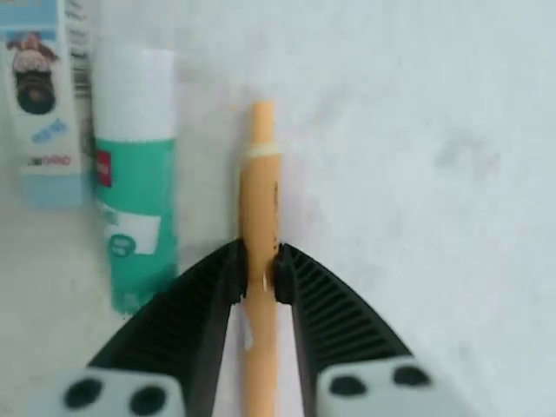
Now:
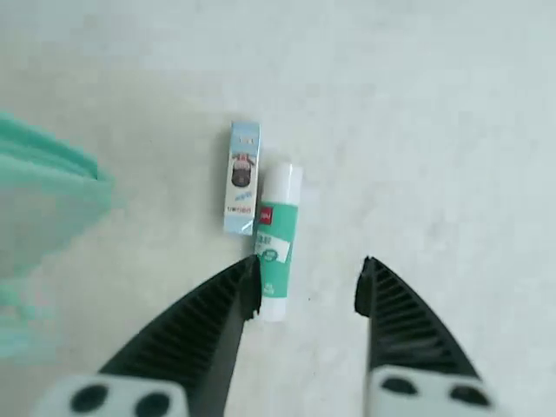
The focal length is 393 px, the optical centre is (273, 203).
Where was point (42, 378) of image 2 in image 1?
out of view
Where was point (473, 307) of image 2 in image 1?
[528, 291]
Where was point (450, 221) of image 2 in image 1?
[503, 150]
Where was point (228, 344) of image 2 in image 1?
on the gripper
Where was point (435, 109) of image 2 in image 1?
out of view
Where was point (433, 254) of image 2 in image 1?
[465, 212]
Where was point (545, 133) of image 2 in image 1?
out of view
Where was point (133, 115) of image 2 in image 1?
out of view
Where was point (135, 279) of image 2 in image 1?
out of view
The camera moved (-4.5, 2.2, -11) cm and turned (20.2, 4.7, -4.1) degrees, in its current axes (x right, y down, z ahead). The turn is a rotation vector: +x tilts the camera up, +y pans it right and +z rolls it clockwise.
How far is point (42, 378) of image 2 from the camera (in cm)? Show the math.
Same point in image 1: out of view, so can't triangulate
Estimated depth: about 22.1 cm
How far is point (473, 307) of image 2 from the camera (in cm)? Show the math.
Same point in image 1: (528, 291)
Lens distortion: small
With the camera's turn undone = (528, 291) rotated by (-20.2, -4.7, 4.1) degrees = (508, 467)
Shift in y = 467 - 307 = 160 px
Pixels from centre = 467 - 203 = 264 px
Depth = (focal length * move down - pixels from centre * move ahead) / shift = (393 * 2.2 - 264 * (-11)) / 160 = (864.6 - (-2904)) / 160 = 3768.6 / 160 = 23.6 cm
